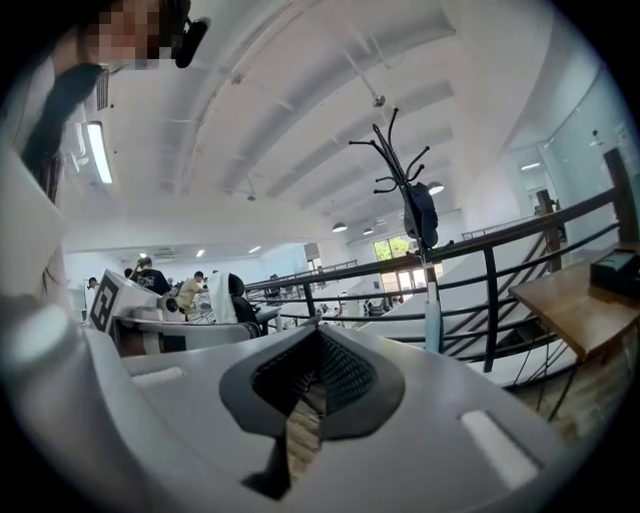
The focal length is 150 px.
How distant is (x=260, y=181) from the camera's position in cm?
368.4

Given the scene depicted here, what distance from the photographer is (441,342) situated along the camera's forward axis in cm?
50.7

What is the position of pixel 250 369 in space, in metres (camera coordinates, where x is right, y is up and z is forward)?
(-0.027, -0.045, 0.049)

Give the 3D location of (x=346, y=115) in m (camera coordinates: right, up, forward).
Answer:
(0.507, 2.683, 2.239)

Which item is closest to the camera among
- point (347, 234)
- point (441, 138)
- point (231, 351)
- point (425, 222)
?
point (231, 351)

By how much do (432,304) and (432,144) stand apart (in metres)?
4.63

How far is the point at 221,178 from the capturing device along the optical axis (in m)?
3.05

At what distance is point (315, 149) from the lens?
306.5 cm

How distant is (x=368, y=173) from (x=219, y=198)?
4.41 meters

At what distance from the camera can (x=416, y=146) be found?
3.01m

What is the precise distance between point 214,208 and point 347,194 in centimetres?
421.0

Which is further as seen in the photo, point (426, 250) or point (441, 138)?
point (441, 138)

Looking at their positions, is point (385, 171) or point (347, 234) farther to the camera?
point (347, 234)

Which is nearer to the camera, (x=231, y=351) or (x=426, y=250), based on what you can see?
(x=231, y=351)

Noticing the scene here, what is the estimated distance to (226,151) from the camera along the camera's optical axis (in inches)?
93.02

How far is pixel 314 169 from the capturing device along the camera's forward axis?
12.190 feet

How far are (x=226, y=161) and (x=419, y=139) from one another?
4.54 m

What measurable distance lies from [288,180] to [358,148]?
2055 mm

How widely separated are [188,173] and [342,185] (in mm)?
4089

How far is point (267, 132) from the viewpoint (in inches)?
89.08

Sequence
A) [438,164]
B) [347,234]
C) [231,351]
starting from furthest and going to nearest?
[347,234] > [438,164] > [231,351]

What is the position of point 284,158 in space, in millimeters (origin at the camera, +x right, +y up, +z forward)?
(-813, 2278, 3112)

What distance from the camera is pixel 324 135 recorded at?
2.69m
